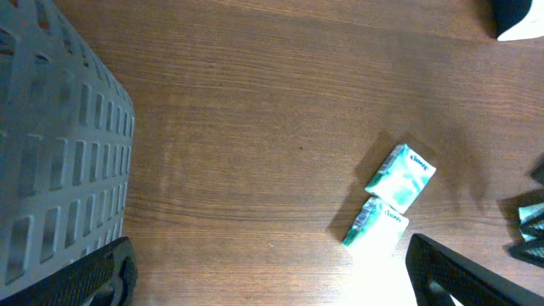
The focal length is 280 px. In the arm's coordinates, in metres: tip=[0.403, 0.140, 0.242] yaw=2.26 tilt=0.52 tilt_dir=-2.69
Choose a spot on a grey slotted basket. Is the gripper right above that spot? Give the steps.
Grey slotted basket: at (66, 110)
Spot straight below the gripper: (244, 190)
Error right in the picture ~ -0.104 m
Error up in the picture ~ 0.058 m
Picture right, in the arm's axes = (cos(yaw), sin(yaw)) = (cos(2.26), sin(2.26)) = (-0.636, 0.772)
Picture up, in the arm's axes = (-sin(yaw), cos(yaw)) = (-0.772, -0.636)
Move = error right * picture right + error up * picture up = -0.104 * (-0.636, 0.772) + 0.058 * (-0.772, -0.636) = (0.021, -0.117) m
Target = tip + move = (0.403, 0.140) + (0.021, -0.117) = (0.424, 0.023) m
Length of the move = sqrt(0.021**2 + (-0.117)**2) = 0.119 m
Lined up (within 0.02 m)? 0.119 >= 0.02, so no
